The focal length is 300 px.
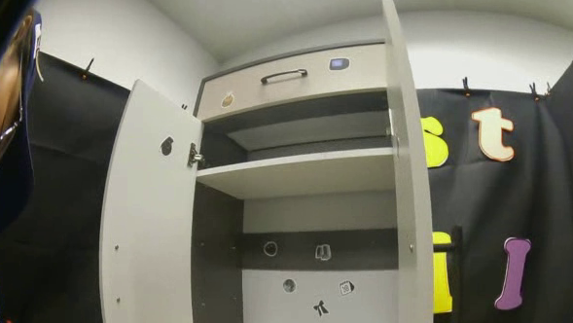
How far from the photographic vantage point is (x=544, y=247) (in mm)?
676

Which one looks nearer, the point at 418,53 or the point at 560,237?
the point at 560,237

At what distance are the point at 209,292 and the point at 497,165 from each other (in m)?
1.04

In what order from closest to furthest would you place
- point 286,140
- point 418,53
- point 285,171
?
point 285,171 < point 286,140 < point 418,53

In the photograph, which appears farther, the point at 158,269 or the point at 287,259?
the point at 287,259

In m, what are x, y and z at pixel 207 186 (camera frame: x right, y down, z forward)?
(-0.203, 0.062, 0.743)

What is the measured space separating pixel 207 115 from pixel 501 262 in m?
1.03

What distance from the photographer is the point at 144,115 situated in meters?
0.55

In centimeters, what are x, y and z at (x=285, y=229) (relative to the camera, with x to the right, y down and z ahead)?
(-0.3, 21.6, 81.8)

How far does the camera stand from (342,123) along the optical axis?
73.8 cm

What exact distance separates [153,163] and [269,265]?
47.3cm

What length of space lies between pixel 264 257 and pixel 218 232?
0.555 ft

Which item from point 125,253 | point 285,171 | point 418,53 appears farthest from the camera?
point 418,53

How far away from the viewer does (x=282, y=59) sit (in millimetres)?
721

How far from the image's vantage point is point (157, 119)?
584 millimetres

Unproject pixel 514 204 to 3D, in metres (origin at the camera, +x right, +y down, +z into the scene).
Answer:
(0.774, 0.105, 0.781)

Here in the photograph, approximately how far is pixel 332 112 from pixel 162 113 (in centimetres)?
38.7

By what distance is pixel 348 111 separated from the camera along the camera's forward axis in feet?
2.23

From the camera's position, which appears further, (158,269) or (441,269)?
(441,269)

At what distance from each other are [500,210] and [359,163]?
0.63m

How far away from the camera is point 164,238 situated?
0.57 m

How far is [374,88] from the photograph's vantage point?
57.7 centimetres

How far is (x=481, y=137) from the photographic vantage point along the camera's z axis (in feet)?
3.01
